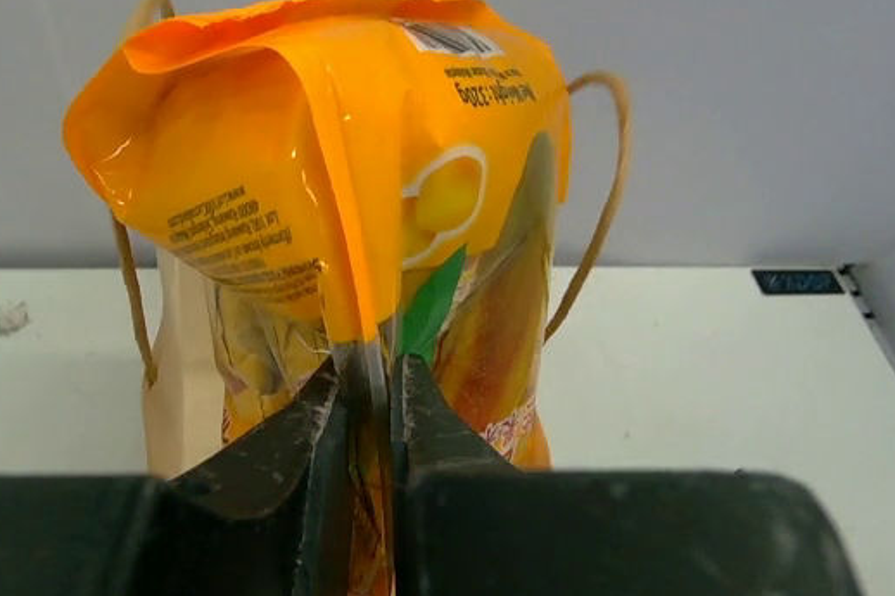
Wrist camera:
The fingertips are thirty-eight centimetres off the table.
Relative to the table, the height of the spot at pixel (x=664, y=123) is eighteen centimetres.
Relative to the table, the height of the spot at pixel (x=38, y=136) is fourteen centimetres.
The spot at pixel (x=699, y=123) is nineteen centimetres above the table.
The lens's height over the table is fifty-one centimetres.
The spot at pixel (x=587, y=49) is twenty-five centimetres above the table.
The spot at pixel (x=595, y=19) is twenty-seven centimetres above the table.
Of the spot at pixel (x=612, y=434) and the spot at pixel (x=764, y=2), the spot at pixel (x=764, y=2) is higher.
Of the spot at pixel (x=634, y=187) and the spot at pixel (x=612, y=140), the spot at pixel (x=634, y=187) is lower.
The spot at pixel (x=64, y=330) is zero centimetres above the table.
